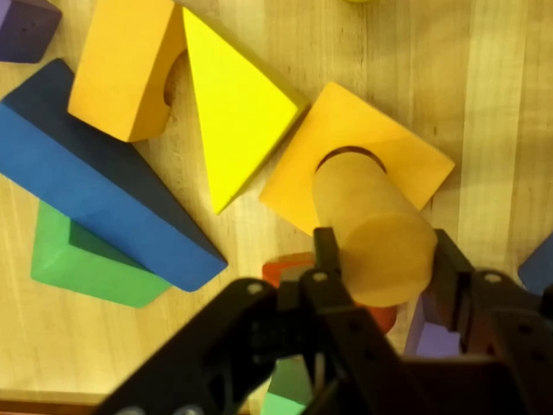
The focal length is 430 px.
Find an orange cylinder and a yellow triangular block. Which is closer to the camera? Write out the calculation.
Orange cylinder: at (374, 225), depth: about 14.6 cm
Yellow triangular block: at (240, 111), depth: about 21.0 cm
Compare the depths: 14.6 < 21.0
Closer to the camera: orange cylinder
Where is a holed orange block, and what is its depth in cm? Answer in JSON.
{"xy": [396, 154], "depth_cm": 21.5}
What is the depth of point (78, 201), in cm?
23.5
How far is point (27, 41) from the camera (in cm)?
24.7
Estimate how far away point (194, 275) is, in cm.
27.4
